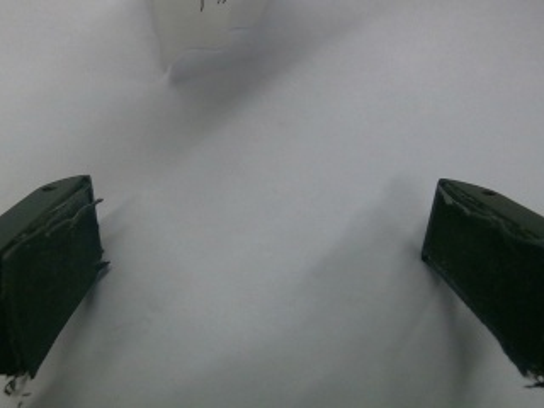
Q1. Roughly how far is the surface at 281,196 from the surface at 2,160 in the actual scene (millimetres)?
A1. 84 mm

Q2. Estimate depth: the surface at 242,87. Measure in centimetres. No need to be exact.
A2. 12 cm

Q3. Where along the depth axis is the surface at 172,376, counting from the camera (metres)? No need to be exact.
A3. 0.08 m

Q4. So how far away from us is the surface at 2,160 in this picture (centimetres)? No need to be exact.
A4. 10 cm

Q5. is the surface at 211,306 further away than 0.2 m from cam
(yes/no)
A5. no

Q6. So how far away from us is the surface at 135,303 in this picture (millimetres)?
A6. 90 mm

